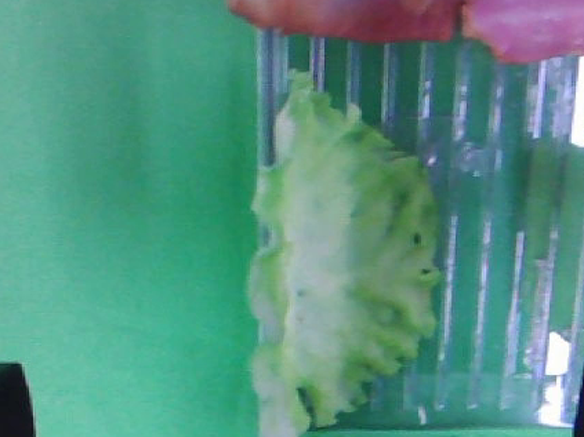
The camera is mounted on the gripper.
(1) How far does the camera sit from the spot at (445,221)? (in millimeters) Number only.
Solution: 214
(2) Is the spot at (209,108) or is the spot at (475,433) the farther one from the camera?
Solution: spot at (475,433)
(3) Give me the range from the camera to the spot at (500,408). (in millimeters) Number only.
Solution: 231
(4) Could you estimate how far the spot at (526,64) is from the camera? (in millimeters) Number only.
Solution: 205
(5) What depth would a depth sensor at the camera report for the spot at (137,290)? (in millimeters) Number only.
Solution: 213
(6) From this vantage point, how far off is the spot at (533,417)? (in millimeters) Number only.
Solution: 233
